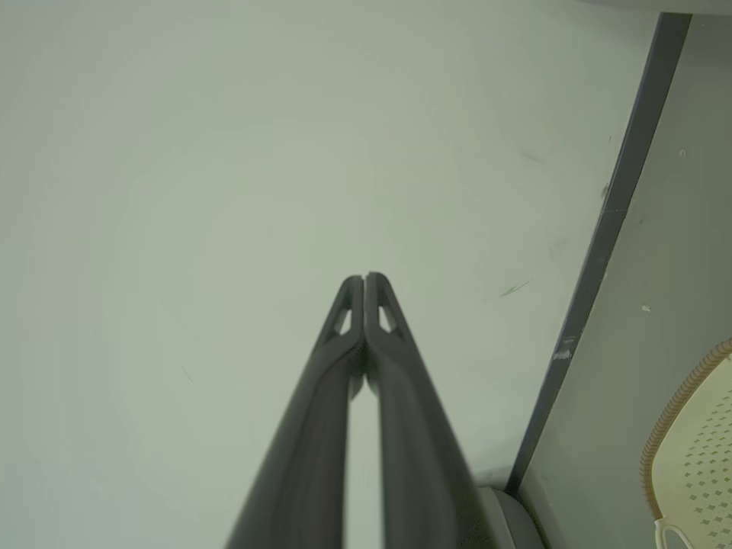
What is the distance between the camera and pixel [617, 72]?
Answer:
It's roughly 511 mm from the lens.
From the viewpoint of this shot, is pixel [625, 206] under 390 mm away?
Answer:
No
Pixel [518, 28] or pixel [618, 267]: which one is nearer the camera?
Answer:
That's pixel [518, 28].
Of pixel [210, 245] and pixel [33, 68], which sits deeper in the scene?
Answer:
Pixel [210, 245] is further away.
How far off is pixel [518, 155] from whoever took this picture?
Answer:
The camera is 559 mm from pixel [518, 155].
